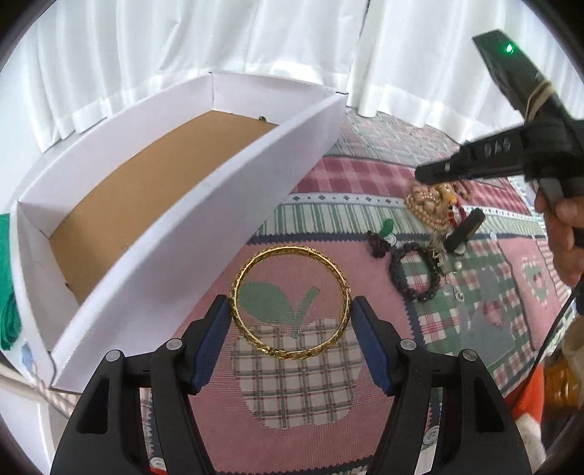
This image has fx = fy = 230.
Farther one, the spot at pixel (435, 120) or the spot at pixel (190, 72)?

the spot at pixel (435, 120)

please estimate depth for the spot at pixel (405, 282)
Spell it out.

twenty-two centimetres

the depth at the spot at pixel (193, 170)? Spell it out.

thirty centimetres

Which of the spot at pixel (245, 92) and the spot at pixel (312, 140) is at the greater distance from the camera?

the spot at pixel (245, 92)

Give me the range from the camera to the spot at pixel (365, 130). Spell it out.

forty-three centimetres

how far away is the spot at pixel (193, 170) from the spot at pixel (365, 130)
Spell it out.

thirty-six centimetres

